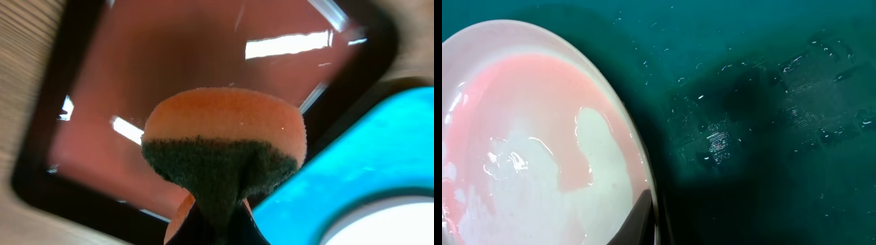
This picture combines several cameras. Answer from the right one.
[INFO] Euclidean distance the point at x=650, y=27 to the wet white plate @ x=537, y=156 (centimetres): 9.3
[INFO] the wet white plate @ x=537, y=156 camera range (centimetres): 12.5
[INFO] the point at x=618, y=40 distance to camera (centimetres): 10.6
